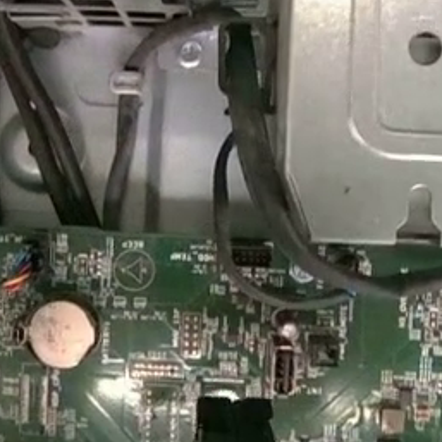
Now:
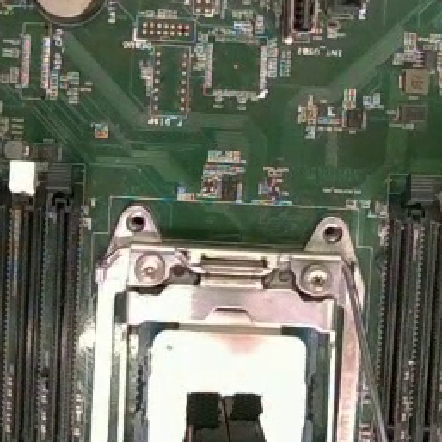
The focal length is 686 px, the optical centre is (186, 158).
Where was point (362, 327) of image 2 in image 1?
out of view
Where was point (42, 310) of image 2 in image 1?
out of view
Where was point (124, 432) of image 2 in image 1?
out of view
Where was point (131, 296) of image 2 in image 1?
out of view
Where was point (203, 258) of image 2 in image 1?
out of view
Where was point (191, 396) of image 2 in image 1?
out of view
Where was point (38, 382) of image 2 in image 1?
out of view
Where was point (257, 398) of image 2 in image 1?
out of view
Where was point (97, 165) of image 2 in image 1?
out of view
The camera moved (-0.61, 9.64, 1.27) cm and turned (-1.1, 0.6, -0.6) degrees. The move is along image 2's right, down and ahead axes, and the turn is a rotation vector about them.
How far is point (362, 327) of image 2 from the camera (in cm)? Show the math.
In image 1: out of view, so can't triangulate
Depth ≈ 19.2 cm
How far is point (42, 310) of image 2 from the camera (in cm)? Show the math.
In image 1: out of view, so can't triangulate
Depth ≈ 19.5 cm
